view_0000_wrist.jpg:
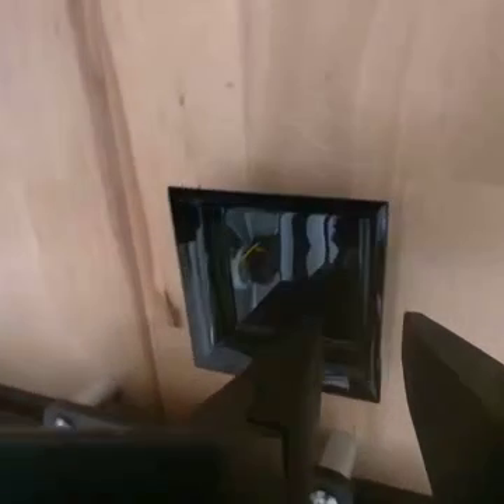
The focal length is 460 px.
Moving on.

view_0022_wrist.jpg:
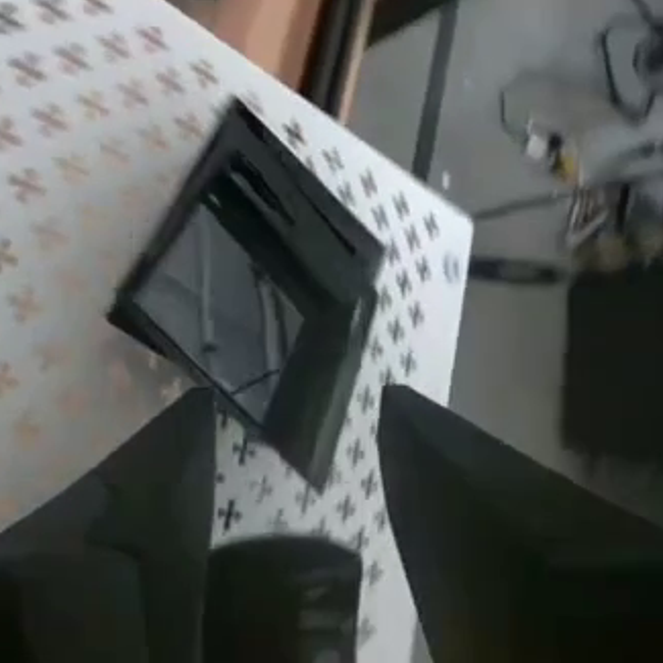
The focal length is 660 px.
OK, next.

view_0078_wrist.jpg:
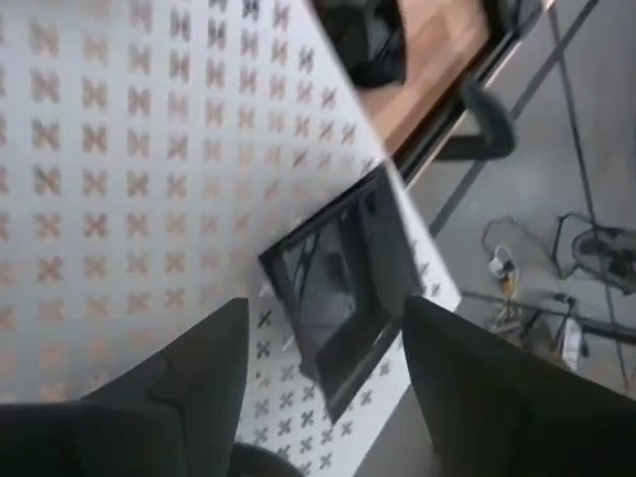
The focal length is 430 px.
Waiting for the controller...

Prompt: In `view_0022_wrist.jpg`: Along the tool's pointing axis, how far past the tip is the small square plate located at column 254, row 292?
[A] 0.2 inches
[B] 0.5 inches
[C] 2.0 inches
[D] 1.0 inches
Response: [C]

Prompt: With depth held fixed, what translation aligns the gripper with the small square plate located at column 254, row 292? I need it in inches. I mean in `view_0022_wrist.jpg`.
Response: left by 0.3 inches / up by 0.1 inches

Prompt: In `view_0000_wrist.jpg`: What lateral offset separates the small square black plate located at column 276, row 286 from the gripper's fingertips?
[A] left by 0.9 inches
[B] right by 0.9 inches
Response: [A]

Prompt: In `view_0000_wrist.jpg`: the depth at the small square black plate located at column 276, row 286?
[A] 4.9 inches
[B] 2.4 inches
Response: [A]

